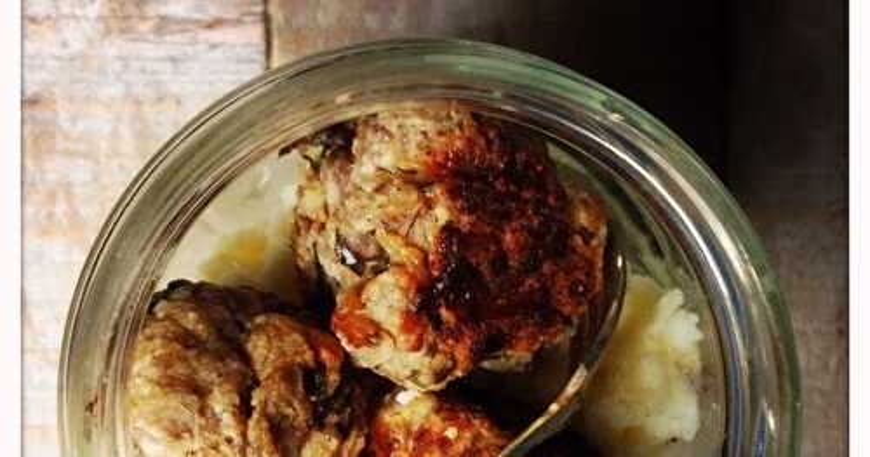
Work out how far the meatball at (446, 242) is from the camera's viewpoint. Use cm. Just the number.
29.3
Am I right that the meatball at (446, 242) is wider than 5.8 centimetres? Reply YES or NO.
NO
